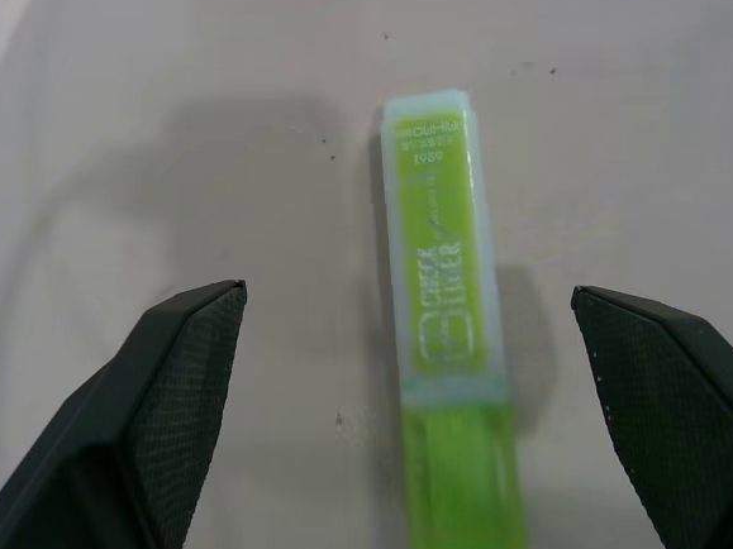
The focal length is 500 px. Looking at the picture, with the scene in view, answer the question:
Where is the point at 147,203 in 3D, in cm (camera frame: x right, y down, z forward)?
(-6.7, -2.2, 15.3)

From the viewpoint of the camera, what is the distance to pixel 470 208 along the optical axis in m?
0.12

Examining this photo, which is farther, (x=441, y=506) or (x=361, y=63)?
(x=361, y=63)

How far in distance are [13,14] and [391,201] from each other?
17.0cm

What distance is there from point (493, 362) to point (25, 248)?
0.15m

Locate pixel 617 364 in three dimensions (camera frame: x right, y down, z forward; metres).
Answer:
(0.043, 0.016, 0.085)

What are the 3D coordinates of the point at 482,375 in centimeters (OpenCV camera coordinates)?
(2.5, 2.2, 10.8)

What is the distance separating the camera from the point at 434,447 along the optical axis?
0.11 metres

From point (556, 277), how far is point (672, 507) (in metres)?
0.06

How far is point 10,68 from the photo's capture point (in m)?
0.18

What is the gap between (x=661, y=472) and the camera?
0.07 m

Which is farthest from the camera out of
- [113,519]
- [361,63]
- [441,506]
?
[361,63]

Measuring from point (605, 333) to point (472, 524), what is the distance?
47 millimetres

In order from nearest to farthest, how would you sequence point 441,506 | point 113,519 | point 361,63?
point 113,519, point 441,506, point 361,63

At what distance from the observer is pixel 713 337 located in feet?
0.23

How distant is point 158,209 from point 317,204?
5.0cm

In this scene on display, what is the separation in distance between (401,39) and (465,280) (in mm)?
81

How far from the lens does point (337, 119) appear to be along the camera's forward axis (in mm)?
147

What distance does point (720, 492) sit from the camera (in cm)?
6.1

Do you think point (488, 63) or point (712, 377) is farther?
point (488, 63)

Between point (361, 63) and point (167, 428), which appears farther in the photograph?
point (361, 63)

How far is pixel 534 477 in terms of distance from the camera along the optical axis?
0.367 ft

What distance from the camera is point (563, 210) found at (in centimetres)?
12.6
